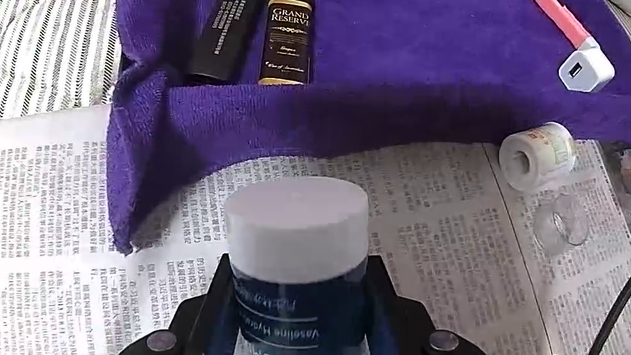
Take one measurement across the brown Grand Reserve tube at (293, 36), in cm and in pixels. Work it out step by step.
Real size ≈ 2.4 cm
Endpoints: (265, 33), (313, 39)
Apparent size = √((313 - 265)² + (39 - 33)²) = 48 px
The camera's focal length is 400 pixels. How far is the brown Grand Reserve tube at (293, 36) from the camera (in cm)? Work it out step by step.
Depth = focal length · real size / apparent size = 400 · 2.4 / 48 = 20.0 cm
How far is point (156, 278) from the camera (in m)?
0.143
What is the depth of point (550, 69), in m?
0.222
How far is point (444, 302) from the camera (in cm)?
15.2
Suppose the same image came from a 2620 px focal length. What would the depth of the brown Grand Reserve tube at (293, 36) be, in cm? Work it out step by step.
Depth = focal length · real size / apparent size = 2620 · 2.4 / 48 = 131.0 cm
